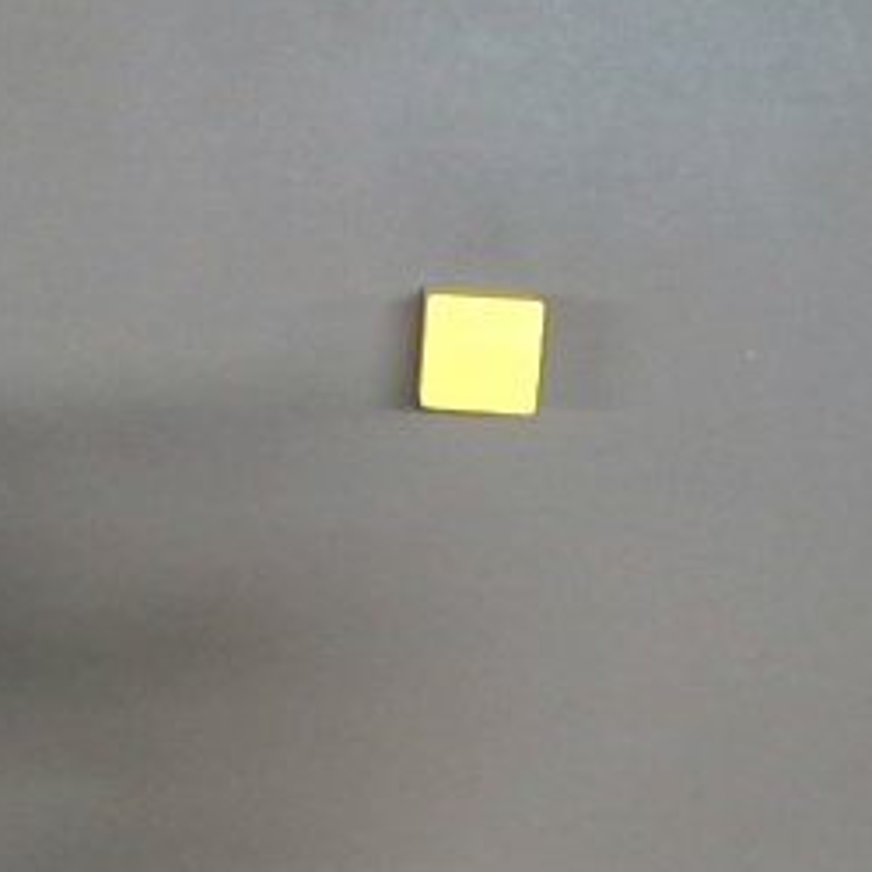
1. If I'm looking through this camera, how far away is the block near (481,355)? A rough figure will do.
around 0.58 m
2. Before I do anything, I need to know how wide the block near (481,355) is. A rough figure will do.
around 0.05 m
